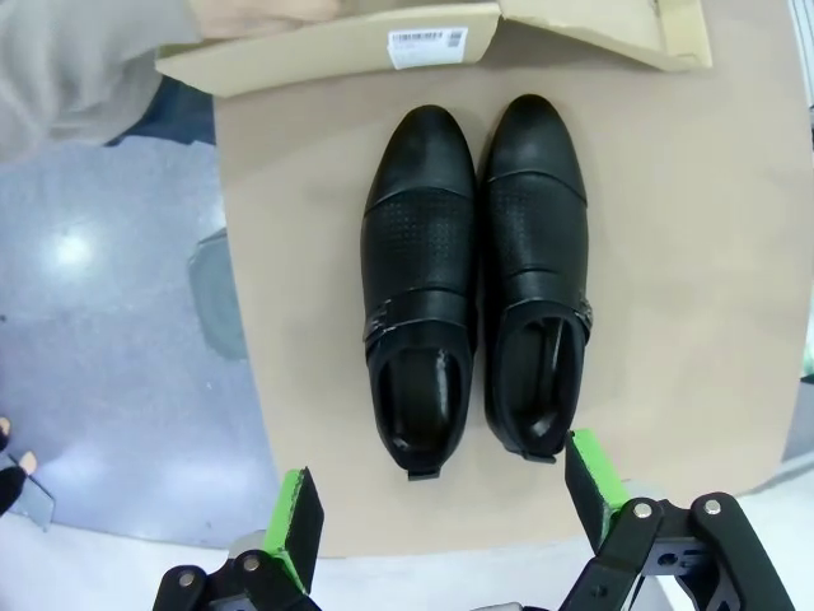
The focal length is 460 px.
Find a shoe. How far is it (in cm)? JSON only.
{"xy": [420, 229], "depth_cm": 31.8}
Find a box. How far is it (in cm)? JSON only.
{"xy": [386, 35], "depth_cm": 25.1}
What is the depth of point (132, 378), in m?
1.423
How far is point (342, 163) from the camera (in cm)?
35.9
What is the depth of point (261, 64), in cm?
27.1
